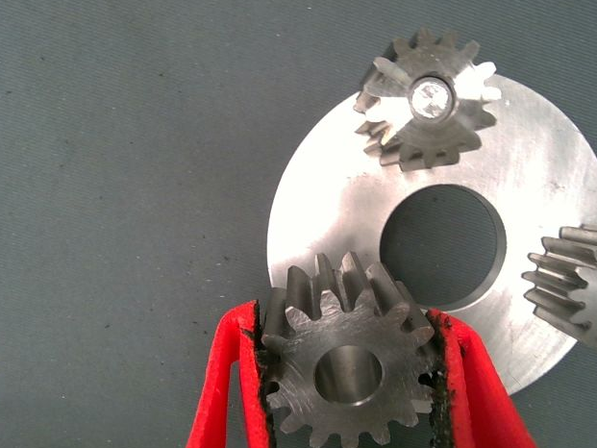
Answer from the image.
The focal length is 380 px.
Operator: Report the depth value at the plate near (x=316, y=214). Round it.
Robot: The plate near (x=316, y=214) sits about 6in away.
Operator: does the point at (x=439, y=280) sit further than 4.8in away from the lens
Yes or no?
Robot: Yes
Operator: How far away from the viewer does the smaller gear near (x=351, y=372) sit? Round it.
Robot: Somewhere near 3in.
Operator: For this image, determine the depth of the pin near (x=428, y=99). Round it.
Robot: 5in or so.
